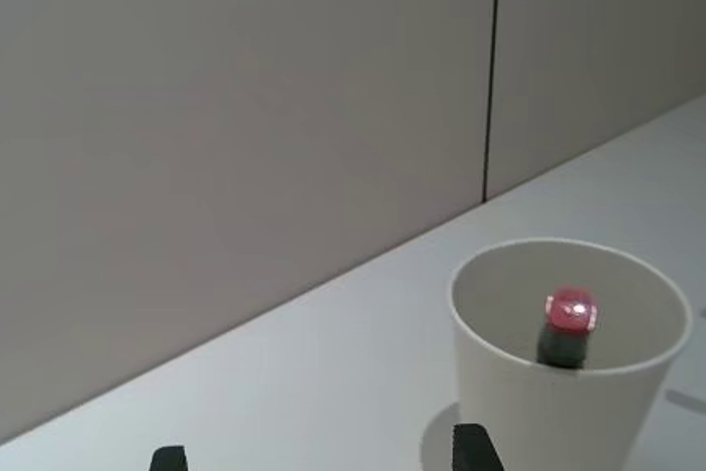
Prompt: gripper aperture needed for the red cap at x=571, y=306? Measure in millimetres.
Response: 14 mm.

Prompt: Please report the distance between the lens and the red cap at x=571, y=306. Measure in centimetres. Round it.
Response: 19 cm.

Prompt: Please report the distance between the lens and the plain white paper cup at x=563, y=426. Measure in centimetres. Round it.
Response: 23 cm.

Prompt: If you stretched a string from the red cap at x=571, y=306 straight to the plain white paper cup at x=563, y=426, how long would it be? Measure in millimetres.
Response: 65 mm.

